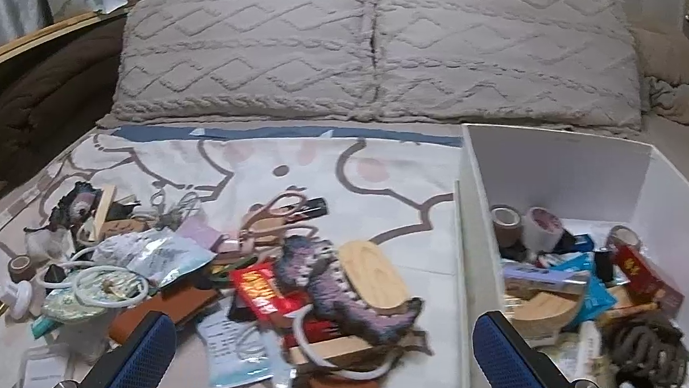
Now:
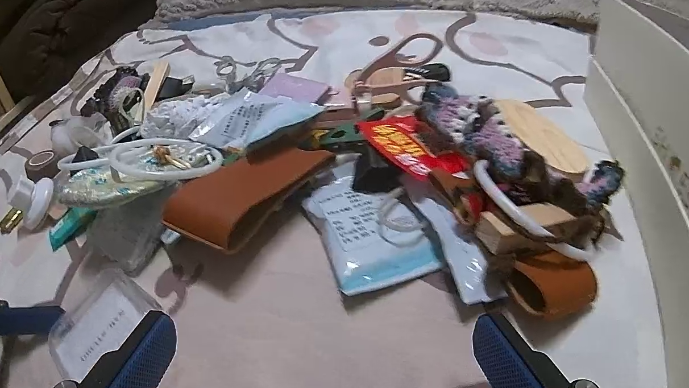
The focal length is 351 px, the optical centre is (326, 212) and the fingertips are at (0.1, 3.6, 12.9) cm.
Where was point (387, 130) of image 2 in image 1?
[252, 276]
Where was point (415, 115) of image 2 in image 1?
[275, 263]
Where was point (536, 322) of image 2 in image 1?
out of view
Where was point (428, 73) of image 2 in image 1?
[308, 210]
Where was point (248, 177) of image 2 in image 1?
[159, 311]
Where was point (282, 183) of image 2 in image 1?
[181, 315]
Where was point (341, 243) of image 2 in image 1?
[213, 358]
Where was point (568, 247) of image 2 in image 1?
[348, 372]
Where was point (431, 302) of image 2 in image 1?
out of view
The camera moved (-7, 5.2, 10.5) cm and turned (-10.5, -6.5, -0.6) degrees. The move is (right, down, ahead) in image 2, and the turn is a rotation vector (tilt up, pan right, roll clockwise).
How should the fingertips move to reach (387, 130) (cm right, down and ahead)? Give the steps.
In image 1: (252, 276)
Lens distortion: small
With the camera's turn undone = (252, 276) rotated by (10.5, 6.5, 0.6) degrees = (293, 210)
Shift in x = 293 - 387 = -94 px
Pixels from centre = 293 - 326 = -33 px
Depth = (focal length * move right - pixels from centre * move ahead) / shift = (351 * (-7) - (-33) * 10.5) / (-94) = (-2457 - (-346.5)) / (-94) = -2110.5 / (-94) = 22.5 cm
Right of the camera ≈ 4.0 cm
Down from the camera ≈ -5.4 cm
From the fingertips = (right, down, depth) - fingertips = (4.0, -5.4, 22.5) - (0.1, 3.6, 12.9) = (3.9, -9.0, 9.6) cm
Between the fingers? no
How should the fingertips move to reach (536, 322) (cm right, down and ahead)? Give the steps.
In image 1: out of view, so can't triangulate
Depth ≈ 13.8 cm
Right of the camera ≈ 9.9 cm
Down from the camera ≈ 5.1 cm
From the fingertips = (right, down, depth) - fingertips = (9.9, 5.1, 13.8) - (0.1, 3.6, 12.9) = (9.8, 1.5, 0.9) cm
Between the fingers? no
